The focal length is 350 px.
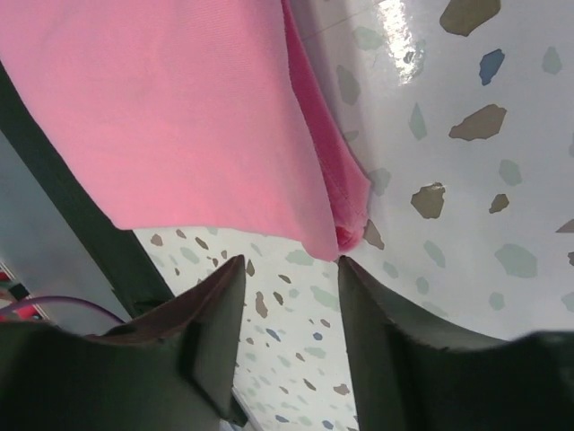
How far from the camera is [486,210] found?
0.500 ft

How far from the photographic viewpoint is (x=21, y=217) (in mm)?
463

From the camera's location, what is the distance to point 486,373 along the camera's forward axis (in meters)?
0.042

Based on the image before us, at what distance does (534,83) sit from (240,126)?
0.114 meters

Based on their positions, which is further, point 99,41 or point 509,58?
point 99,41

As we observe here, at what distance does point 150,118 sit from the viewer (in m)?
0.189

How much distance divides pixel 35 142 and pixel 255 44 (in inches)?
12.08

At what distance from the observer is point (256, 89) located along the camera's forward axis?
0.139 m

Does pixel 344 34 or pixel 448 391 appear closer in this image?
pixel 448 391

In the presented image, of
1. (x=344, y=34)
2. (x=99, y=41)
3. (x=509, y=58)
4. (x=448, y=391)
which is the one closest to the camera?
(x=448, y=391)

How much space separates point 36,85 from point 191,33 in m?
0.132

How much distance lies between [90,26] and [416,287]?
8.33 inches

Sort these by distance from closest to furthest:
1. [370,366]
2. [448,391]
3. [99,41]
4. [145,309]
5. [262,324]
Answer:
[448,391] < [370,366] < [99,41] < [262,324] < [145,309]

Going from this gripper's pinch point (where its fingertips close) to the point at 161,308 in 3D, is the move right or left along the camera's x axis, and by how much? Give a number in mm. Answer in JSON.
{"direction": "left", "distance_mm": 33}

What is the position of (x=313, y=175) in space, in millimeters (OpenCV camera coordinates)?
(8, -20, 154)

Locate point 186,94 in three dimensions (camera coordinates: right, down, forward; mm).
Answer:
(-50, -59, 164)

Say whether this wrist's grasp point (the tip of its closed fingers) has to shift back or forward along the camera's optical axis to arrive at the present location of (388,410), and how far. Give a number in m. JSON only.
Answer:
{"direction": "back", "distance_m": 0.076}

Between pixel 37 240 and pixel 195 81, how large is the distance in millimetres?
458

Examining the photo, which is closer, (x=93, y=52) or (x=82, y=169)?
(x=93, y=52)

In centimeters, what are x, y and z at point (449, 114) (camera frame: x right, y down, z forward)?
(6.2, -4.2, 14.0)

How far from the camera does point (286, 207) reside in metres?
0.176

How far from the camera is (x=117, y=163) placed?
22.8 cm

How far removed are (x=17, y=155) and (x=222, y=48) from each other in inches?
13.66

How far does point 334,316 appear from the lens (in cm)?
24.6

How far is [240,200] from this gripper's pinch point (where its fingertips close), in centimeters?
6.1

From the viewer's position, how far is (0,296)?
0.724 meters

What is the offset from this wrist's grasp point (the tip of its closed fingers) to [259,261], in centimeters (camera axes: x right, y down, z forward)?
(-2.4, 1.2, 10.8)
